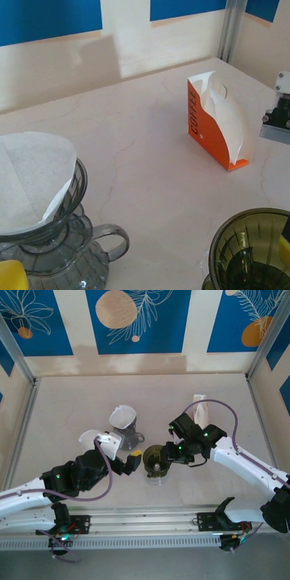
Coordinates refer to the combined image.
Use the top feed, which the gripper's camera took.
The gripper should point straight at the dark green dripper @ 262,274. How far must it move in each in-plane direction? Answer in a sentence.
The horizontal and vertical correction to target the dark green dripper @ 262,274 is 8.7 centimetres to the right and 12.7 centimetres down.
Measure the sideways offset of the white paper coffee filter @ 11,179 from the jaws. Answer in a sentence.
In the left-right direction, the white paper coffee filter @ 11,179 is displaced from the claw by 14.3 centimetres to the left.
The dark green dripper @ 262,274: still ahead of the fingertips after they advance 25 centimetres in the direction they face?
no
tcp to the white paper coffee filter @ 11,179 along the approach axis, how far
Answer in a sentence.
The along-axis distance from the fingertips to the white paper coffee filter @ 11,179 works out to 16.1 centimetres.
